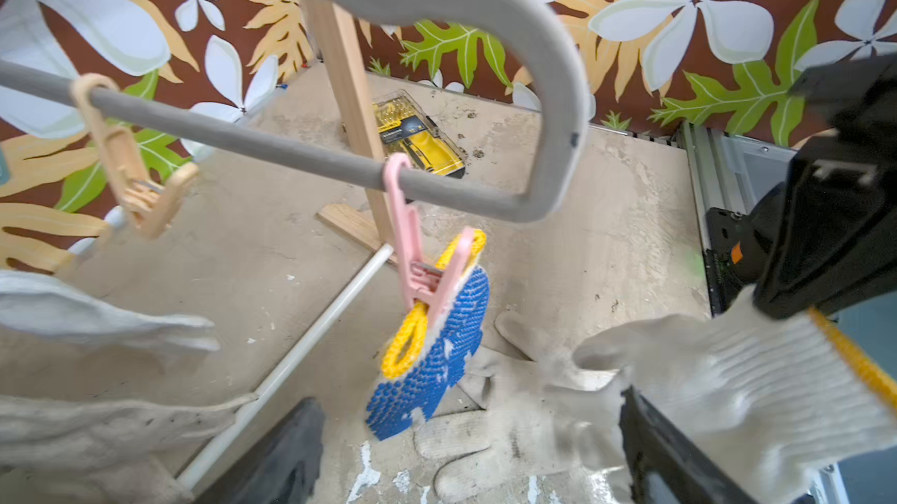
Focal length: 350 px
Query: Which way is the pink clip at pixel (426, 283) from the gripper, left or right?
Result: left
Query: How big is the gap between the gripper tips and the orange clip at pixel (151, 202) in inches?
Result: 6.9 in
Query: Robot self-check: advance 4 in in gripper direction; still short of the pink clip at pixel (426, 283)?
Result: no
